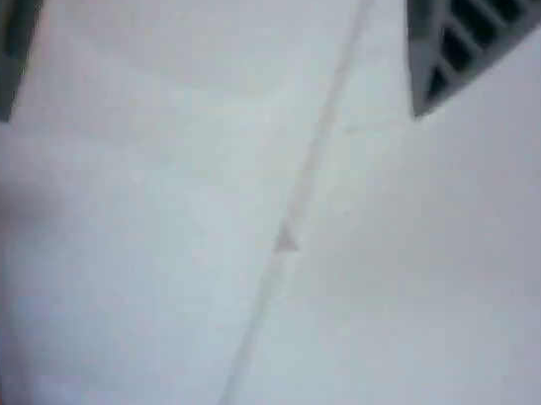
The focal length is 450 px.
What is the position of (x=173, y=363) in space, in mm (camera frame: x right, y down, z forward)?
(-43, 72, 199)

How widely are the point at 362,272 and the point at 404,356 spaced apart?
4.2 centimetres

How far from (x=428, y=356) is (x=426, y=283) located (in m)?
0.034

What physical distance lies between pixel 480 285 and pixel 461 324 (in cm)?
2.1

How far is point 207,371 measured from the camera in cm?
19.9

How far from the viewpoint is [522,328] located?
0.715ft

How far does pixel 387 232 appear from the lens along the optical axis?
0.224 m

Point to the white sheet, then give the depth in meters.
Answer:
(384, 290), 0.217 meters

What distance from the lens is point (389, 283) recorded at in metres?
0.218

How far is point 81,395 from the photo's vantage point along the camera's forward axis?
0.192 m

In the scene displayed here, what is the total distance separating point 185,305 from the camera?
0.205 m

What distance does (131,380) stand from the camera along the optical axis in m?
0.195

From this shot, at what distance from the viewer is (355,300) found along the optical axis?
21.4 cm

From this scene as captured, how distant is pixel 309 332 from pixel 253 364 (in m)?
0.029

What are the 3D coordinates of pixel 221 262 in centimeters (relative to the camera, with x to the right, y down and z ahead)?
(-2.4, 2.9, 21.2)
